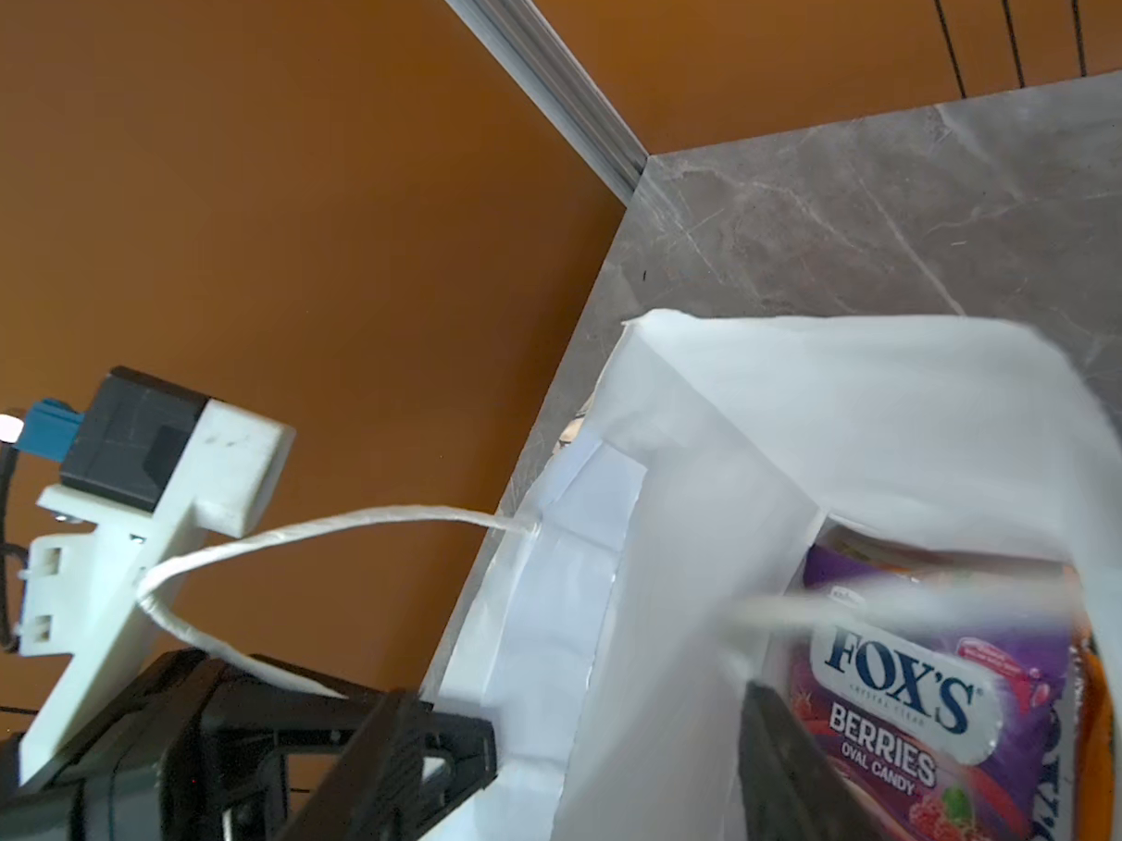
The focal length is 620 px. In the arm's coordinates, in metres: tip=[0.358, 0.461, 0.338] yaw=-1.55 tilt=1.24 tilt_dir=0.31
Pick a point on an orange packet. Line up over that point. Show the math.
Orange packet: at (1094, 740)
Spot straight below the gripper: (965, 821)
Offset right in the image: about 0.051 m
Offset up in the image: about 0.022 m
Image right, in the arm's axes = (cos(yaw), sin(yaw)) = (cos(-1.55), sin(-1.55)) = (0.021, -1.000)
Image up, in the arm's axes = (-sin(yaw), cos(yaw)) = (1.000, 0.021)
Move = offset right * image right + offset up * image up = 0.051 * (0.021, -1.000) + 0.022 * (1.000, 0.021) = (0.023, -0.051) m
Goal = tip + move = (0.358, 0.461) + (0.023, -0.051) = (0.381, 0.410) m
Length of the move = sqrt(0.023^2 + (-0.051)^2) = 0.056 m
Already lined up (within 0.02 m)? 0.056 >= 0.02, so no
